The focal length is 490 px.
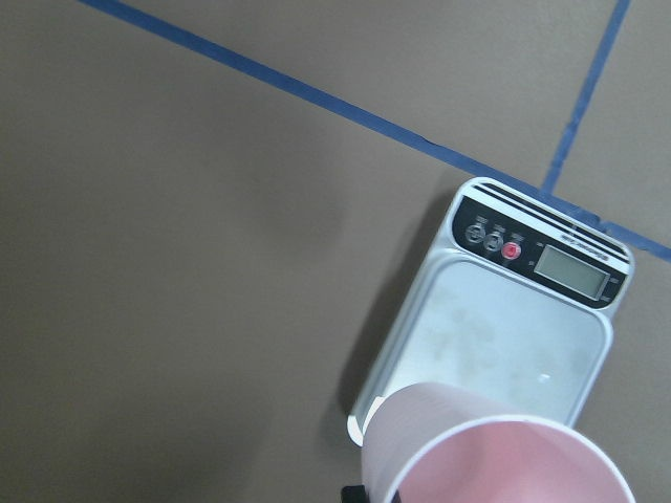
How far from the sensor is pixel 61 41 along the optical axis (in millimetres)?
311

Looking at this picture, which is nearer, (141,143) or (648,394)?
(141,143)

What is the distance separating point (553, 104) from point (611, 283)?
0.137 meters

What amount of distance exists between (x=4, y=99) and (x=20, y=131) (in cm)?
2.2

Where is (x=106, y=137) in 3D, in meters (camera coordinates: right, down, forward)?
(-0.151, -0.077, 0.321)

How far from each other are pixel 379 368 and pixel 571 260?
0.158 m

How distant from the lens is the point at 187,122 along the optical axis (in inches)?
12.85

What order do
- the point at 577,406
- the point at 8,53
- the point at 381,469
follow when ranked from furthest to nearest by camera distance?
1. the point at 577,406
2. the point at 8,53
3. the point at 381,469

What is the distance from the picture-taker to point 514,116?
1.155ft

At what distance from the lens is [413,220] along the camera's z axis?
0.353m

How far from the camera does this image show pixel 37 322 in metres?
0.329

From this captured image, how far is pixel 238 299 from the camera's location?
345 mm

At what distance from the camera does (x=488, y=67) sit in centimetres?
34.6

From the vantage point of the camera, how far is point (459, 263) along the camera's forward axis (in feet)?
1.073

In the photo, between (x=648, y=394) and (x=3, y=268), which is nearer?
(x=3, y=268)

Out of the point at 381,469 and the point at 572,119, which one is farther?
the point at 572,119

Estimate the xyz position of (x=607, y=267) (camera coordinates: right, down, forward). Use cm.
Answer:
(19.7, 1.0, 35.3)

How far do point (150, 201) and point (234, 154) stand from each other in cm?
6.5

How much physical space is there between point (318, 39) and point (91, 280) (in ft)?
0.736

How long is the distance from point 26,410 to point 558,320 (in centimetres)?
37.4

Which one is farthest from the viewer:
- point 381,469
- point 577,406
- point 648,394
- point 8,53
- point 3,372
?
point 648,394

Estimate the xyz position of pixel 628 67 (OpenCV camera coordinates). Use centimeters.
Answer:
(21.5, -13.7, 35.6)

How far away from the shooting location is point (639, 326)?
1.258 feet
